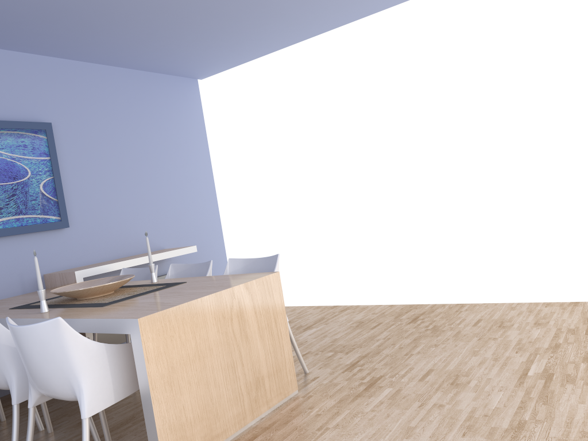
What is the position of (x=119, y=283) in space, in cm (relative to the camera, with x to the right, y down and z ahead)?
(-104, 38, 304)

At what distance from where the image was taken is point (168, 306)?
2325 mm

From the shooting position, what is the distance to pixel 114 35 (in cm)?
421

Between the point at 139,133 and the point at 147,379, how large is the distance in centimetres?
352

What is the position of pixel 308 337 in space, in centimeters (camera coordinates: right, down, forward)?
(11, 95, 413)

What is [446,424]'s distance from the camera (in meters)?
2.29

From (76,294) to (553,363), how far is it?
8.94ft

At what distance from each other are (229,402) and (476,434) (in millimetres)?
1145

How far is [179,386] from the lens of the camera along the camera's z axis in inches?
89.3

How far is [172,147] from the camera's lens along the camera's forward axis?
18.0 feet

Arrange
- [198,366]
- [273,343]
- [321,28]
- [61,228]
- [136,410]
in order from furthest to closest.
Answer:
1. [321,28]
2. [61,228]
3. [136,410]
4. [273,343]
5. [198,366]

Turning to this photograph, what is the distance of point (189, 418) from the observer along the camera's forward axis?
2290mm

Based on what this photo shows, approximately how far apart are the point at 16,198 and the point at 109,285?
1612 millimetres

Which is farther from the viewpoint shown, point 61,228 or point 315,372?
point 61,228

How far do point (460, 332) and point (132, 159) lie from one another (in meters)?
3.43

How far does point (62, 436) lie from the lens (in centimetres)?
287

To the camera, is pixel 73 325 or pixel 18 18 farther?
pixel 18 18

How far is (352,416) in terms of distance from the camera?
2.53 metres

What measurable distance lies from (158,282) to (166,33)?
88.3 inches

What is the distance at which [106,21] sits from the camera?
154 inches

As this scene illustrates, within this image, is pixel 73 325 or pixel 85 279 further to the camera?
pixel 85 279

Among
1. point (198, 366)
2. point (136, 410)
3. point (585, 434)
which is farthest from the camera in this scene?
point (136, 410)

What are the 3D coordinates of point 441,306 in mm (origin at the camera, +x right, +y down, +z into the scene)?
(1299, 754, 4474)
